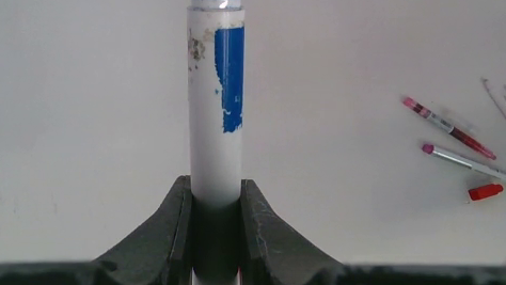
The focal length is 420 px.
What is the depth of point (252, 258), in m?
0.08
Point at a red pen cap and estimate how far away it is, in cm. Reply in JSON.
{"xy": [491, 189], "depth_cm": 43.6}
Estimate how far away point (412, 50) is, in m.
0.48
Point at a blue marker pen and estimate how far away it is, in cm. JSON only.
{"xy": [216, 12], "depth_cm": 10.1}
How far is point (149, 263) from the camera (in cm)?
7.7
